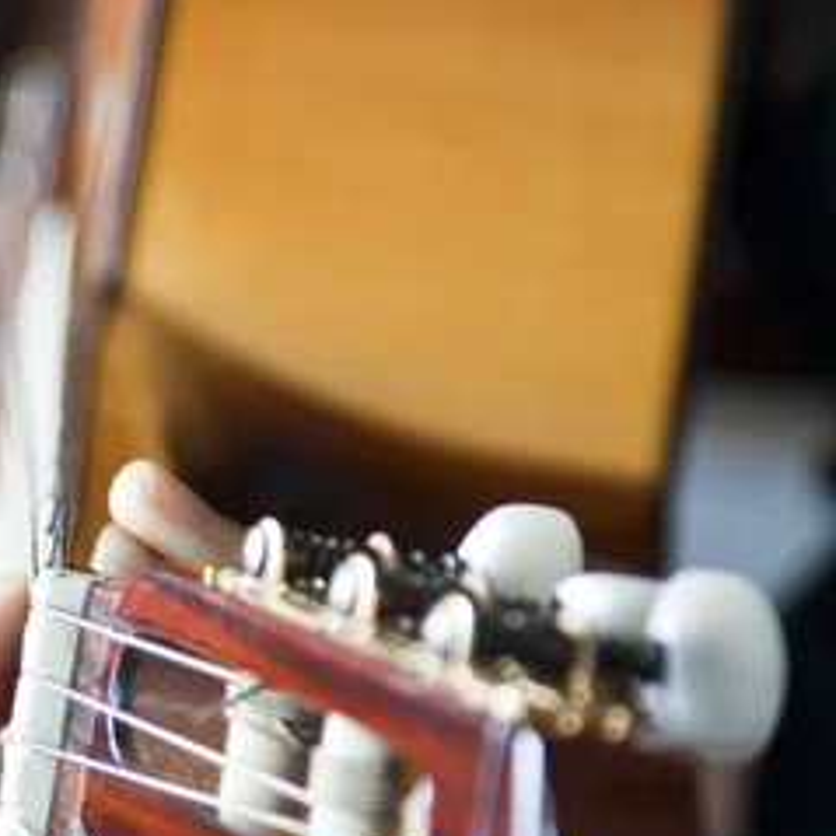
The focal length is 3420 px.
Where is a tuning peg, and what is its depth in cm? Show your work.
Location: (718, 666)
Edge pixels: (704, 571), (729, 760)
Apparent span = √((729 − 704)² + (760 − 571)²) = 191 px
Real span ≈ 2.5 cm
Depth = focal length × real span ÷ apparent span = 3420 × 2.5 ÷ 191 = 44.8 cm
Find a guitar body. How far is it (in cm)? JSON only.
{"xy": [393, 89], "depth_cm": 82.6}
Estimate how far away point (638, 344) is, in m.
0.81
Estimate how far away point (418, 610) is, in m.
0.48
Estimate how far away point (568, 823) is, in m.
0.45
